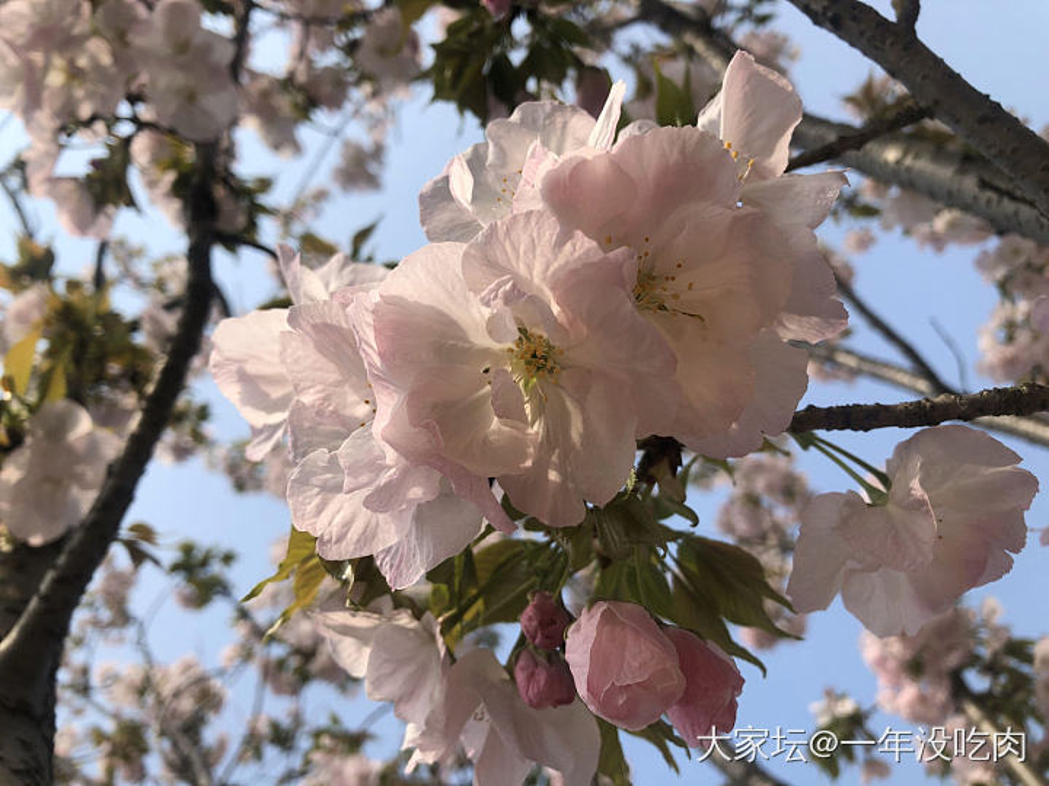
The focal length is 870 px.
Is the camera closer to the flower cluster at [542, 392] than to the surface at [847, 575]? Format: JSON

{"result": true}

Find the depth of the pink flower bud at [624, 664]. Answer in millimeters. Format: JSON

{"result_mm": 138}

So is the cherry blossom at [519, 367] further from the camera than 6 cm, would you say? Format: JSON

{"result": true}

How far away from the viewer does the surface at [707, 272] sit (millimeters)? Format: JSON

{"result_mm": 125}

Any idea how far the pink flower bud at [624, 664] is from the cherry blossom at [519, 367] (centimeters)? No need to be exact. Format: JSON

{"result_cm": 5}

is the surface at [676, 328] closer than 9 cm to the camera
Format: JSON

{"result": false}

